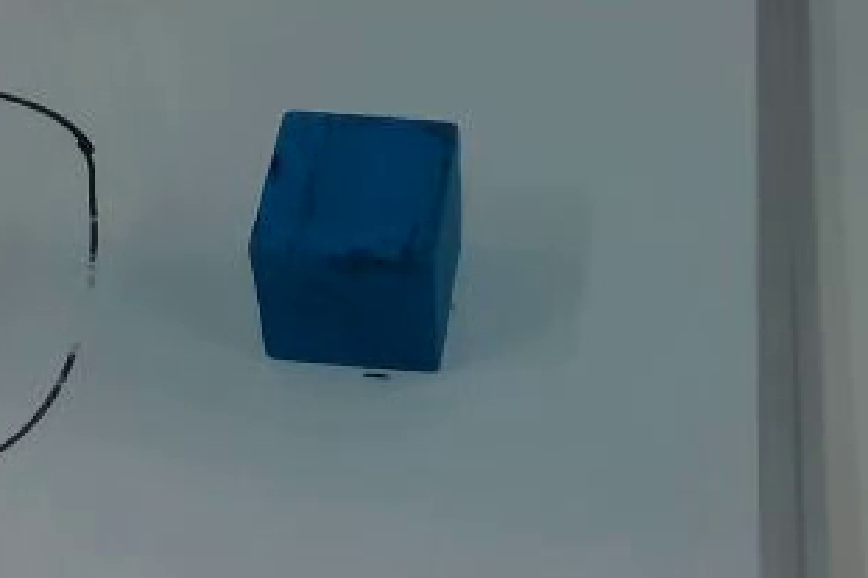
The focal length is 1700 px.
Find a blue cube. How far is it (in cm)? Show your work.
Pixel: (361, 208)
Edge pixels: (345, 363), (364, 118)
Size in pixels = √((364 - 345)² + (363 - 118)²) = 246 px
Real size ≈ 6.6 cm
Distance = focal length × real size / size in pixels = 1700 × 6.6 / 246 = 45.6 cm
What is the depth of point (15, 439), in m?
0.46
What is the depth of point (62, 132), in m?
0.53
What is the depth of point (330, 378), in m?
0.46
